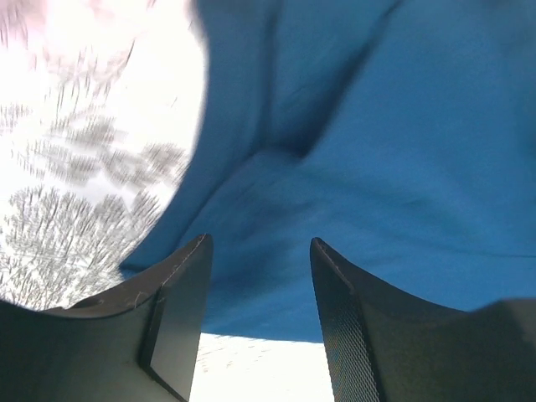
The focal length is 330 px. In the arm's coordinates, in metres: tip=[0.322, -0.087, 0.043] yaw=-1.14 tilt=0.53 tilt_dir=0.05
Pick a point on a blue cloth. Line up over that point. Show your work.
Blue cloth: pixel (369, 127)
Spot straight below the gripper: (248, 218)
Offset right in the picture ~ 0.057 m
Offset up in the picture ~ 0.048 m
Picture right, in the arm's axes = (cos(yaw), sin(yaw)) = (cos(-1.14), sin(-1.14)) = (0.418, -0.909)
Picture up, in the arm's axes = (-sin(yaw), cos(yaw)) = (0.909, 0.418)
Move = offset right * picture right + offset up * picture up = 0.057 * (0.418, -0.909) + 0.048 * (0.909, 0.418) = (0.067, -0.032) m
Goal = tip + move = (0.322, -0.087) + (0.067, -0.032) = (0.389, -0.119) m
Distance to move = sqrt(0.067**2 + (-0.032)**2) = 0.074 m
Lined up to begin with (within 0.02 m)? 0.074 >= 0.02, so no
